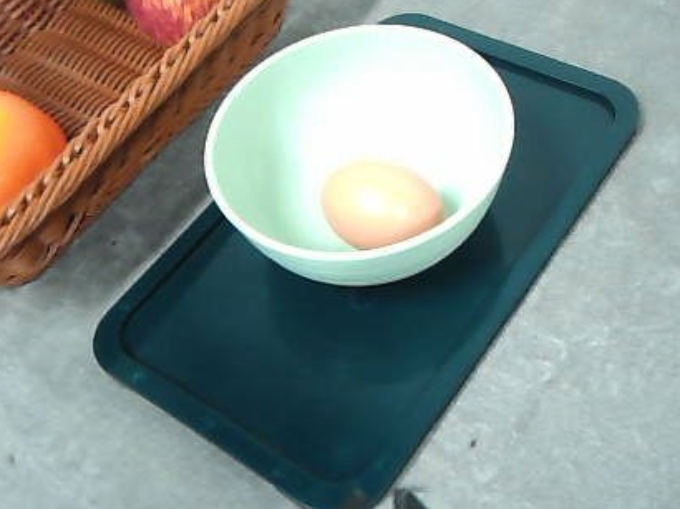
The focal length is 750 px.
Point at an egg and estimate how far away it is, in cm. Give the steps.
Pixel: (377, 204)
Endpoints: (328, 218), (428, 184)
Span in the image = sqrt((428 - 328)^2 + (218 - 184)^2) = 106 px
Real span ≈ 4.8 cm
Depth = focal length * real span / span in the image = 750 * 4.8 / 106 = 34.0 cm
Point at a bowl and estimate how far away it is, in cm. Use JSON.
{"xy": [407, 96], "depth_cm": 36.3}
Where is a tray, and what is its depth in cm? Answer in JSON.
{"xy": [319, 380], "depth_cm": 33.4}
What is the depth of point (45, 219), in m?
0.356
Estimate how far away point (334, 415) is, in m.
0.325
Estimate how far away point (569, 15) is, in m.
0.431
